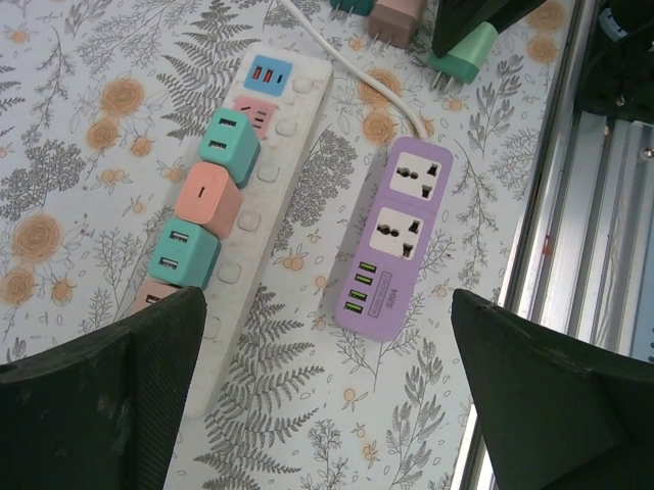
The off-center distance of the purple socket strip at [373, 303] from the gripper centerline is 3 centimetres to the right.
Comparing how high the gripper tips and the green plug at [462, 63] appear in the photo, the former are lower.
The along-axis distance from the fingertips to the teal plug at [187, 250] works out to 8 centimetres.
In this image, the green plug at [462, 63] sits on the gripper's right.
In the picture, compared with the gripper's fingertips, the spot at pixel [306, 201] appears higher.
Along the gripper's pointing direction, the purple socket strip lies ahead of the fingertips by 7 centimetres.
